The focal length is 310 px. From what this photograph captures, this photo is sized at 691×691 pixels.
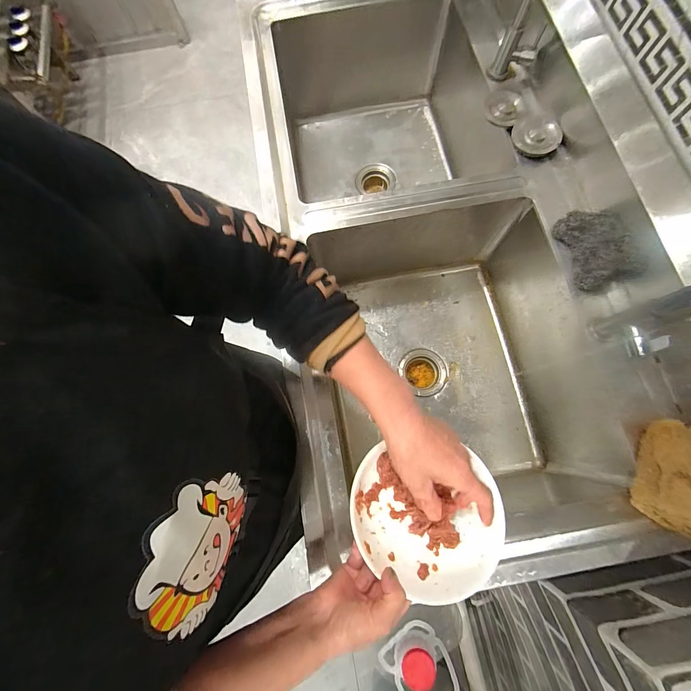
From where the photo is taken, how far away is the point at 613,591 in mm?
448

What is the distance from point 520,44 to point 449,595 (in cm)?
88.4

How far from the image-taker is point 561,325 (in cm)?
55.3

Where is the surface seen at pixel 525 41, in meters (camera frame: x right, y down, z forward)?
(0.335, -0.567, 0.586)

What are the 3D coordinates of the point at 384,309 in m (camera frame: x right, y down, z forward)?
(0.096, -0.088, 0.773)

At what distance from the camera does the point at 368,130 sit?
902mm

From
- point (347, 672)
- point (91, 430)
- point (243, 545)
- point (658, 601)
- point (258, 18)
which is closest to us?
point (91, 430)

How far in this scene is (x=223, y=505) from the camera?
20.0cm

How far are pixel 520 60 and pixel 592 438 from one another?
70.2cm

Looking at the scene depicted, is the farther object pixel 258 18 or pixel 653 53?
pixel 258 18

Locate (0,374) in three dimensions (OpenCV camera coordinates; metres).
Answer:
(-0.138, 0.012, 0.125)

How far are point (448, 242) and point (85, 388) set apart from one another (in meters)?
0.66

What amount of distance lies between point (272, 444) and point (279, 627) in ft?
0.56

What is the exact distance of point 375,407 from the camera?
0.31m

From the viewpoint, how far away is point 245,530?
0.937 feet

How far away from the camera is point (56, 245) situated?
5.38 inches

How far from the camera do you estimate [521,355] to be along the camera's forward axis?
2.281 ft

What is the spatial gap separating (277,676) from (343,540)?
0.17 m

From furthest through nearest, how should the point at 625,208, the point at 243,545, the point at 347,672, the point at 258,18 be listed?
1. the point at 347,672
2. the point at 258,18
3. the point at 625,208
4. the point at 243,545

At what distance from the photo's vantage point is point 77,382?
14.5cm

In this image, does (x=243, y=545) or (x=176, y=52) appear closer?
(x=243, y=545)

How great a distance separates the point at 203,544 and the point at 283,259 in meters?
0.23
